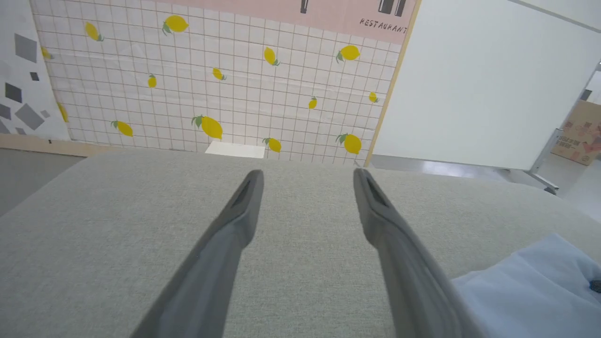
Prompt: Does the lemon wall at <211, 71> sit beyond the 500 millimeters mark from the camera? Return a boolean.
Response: True

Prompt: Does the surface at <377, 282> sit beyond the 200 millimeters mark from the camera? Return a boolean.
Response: True

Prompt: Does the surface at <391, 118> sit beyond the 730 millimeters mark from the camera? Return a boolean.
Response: True

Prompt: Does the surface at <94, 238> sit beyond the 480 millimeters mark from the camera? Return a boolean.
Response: False

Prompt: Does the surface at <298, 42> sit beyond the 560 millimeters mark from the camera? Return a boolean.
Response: True

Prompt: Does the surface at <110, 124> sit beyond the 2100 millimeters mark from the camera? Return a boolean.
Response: False

